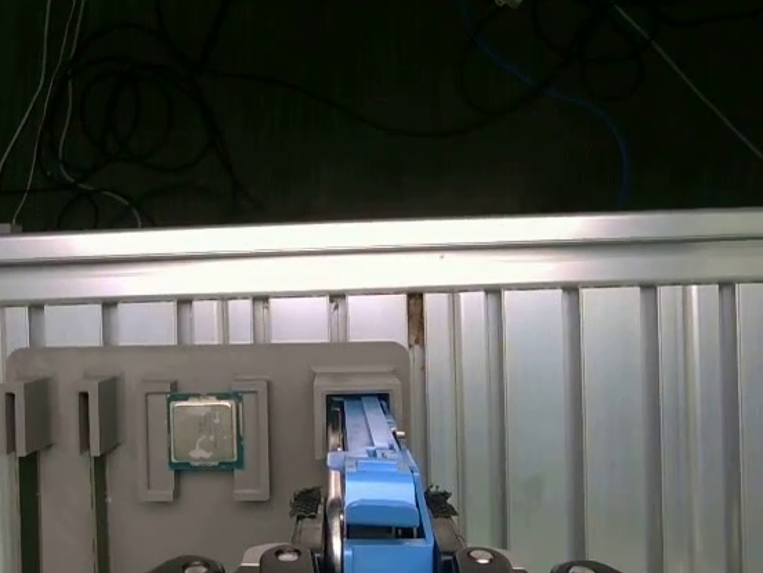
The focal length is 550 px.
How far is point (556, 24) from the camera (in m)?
1.10
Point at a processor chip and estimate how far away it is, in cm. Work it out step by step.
Location: (205, 420)
Edges: (205, 395), (205, 468)
Apparent size = 468 − 395 = 73 px
Real size ≈ 3.6 cm
Depth = focal length × real size ÷ apparent size = 550 × 3.6 ÷ 73 = 27.1 cm
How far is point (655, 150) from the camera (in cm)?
110.4
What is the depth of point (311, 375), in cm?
27.5
